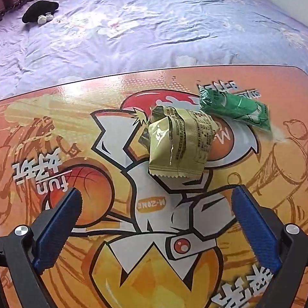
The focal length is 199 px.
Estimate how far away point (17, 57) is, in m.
0.675
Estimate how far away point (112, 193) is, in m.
0.157
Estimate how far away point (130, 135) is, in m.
0.191
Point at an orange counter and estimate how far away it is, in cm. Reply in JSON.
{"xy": [35, 147], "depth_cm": 17.4}
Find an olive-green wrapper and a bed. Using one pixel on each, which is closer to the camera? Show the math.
Olive-green wrapper: at (179, 142), depth ≈ 13.2 cm
Bed: at (145, 28), depth ≈ 80.1 cm
Comparison: 13.2 < 80.1
Closer: olive-green wrapper
